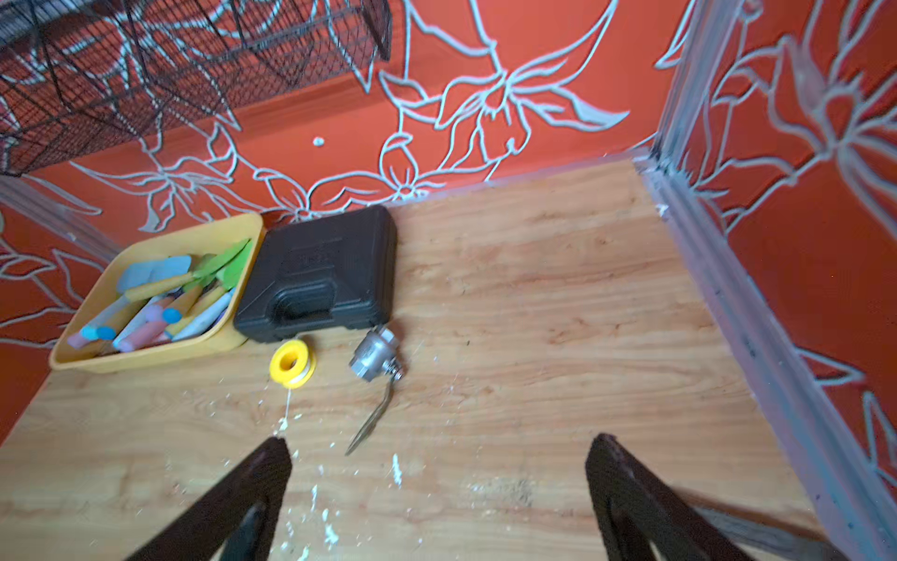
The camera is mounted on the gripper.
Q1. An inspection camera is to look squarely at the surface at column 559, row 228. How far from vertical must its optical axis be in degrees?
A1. 0°

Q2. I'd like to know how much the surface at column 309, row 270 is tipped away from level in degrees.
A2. 2°

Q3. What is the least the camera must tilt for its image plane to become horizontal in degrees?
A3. 37°

